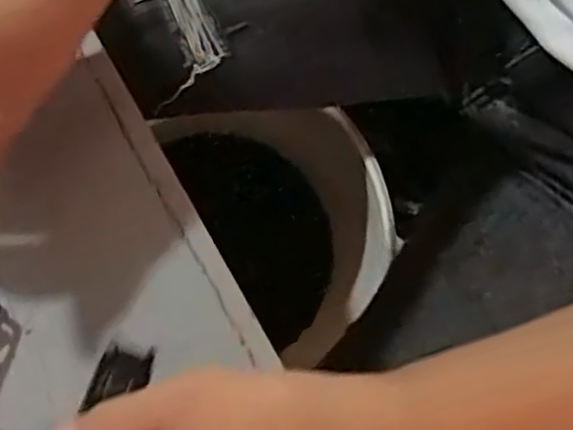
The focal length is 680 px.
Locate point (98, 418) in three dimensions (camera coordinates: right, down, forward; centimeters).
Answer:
(-6.8, 7.3, 24.6)

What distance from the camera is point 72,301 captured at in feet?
1.03

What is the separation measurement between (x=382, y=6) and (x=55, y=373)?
30.9 centimetres

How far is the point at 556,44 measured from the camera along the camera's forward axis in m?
0.38

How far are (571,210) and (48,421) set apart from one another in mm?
328

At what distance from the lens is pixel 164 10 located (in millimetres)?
431

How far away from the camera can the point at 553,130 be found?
43.9 cm

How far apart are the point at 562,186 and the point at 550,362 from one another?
208 mm

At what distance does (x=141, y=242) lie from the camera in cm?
32.4

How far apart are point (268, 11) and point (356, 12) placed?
0.197 feet

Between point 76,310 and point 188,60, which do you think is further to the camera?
point 188,60

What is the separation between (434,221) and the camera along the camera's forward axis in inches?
22.24

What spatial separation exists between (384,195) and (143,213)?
0.833 ft

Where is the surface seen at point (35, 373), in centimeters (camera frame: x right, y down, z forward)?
(-11.6, 7.2, 30.9)

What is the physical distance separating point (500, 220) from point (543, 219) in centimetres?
2.5

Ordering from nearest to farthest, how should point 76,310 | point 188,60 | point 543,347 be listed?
point 543,347 < point 76,310 < point 188,60

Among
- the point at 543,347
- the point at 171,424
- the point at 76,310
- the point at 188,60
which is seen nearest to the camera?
the point at 171,424

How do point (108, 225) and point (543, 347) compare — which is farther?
point (108, 225)

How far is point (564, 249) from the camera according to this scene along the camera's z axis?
1.454ft

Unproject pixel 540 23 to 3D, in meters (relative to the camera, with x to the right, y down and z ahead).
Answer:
(0.138, -0.106, 0.385)

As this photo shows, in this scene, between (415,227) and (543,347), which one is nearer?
(543,347)

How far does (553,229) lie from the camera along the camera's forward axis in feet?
1.46

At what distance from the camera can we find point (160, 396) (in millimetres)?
249
